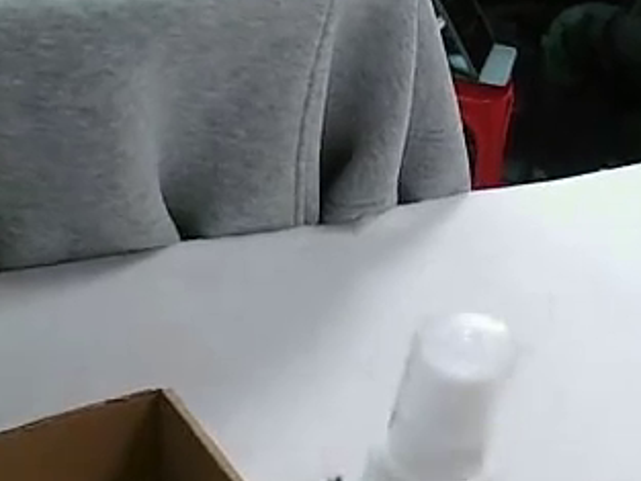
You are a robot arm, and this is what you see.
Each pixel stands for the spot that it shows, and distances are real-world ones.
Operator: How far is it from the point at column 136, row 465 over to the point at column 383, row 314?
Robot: 169 millimetres
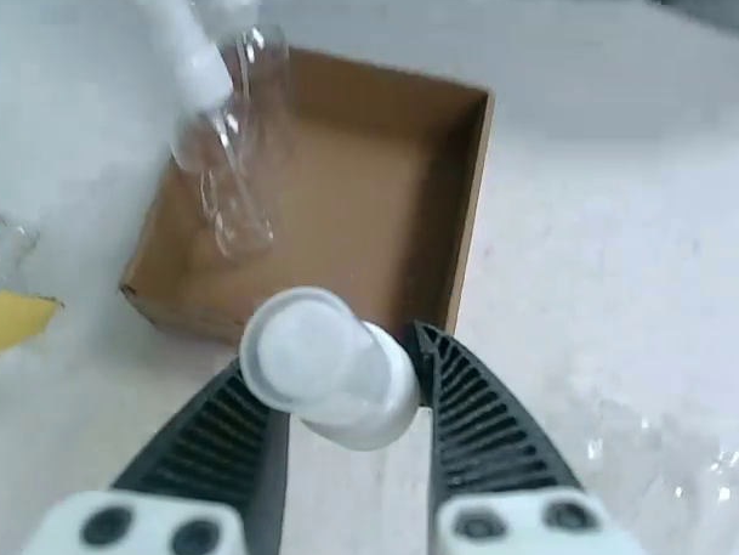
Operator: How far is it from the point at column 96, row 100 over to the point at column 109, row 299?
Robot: 162 millimetres
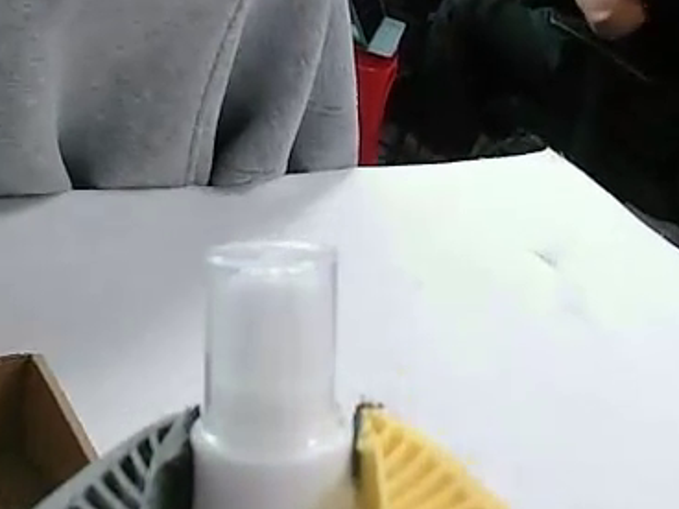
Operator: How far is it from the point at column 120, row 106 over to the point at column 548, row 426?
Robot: 289 millimetres
